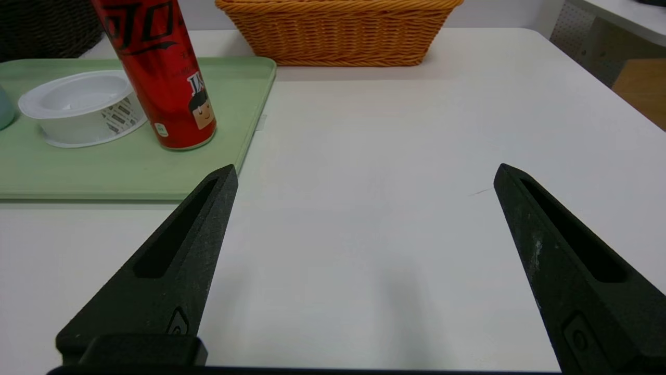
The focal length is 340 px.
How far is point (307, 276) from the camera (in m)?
0.215
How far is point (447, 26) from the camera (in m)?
0.576
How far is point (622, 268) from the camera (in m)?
0.075
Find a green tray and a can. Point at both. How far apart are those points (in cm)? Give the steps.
Green tray: at (118, 170), depth ≈ 29.7 cm
Can: at (144, 24), depth ≈ 24.0 cm
Difference in the image plane ≈ 11.5 cm
Depth difference = 29.7 - 24.0 = 5.7 cm
Straight-line distance = √(difference in the image plane² + depth difference²) = √(11.5² + 5.7²) = 12.8 cm
